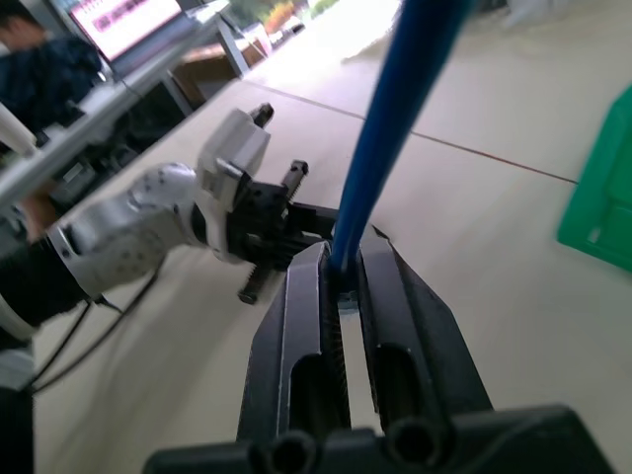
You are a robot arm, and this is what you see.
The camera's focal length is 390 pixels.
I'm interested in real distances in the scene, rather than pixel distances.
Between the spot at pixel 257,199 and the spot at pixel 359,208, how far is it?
0.209 meters

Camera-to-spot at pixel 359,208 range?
0.068 meters

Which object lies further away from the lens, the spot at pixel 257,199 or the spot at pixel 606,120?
the spot at pixel 257,199

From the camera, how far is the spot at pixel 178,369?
0.292 meters

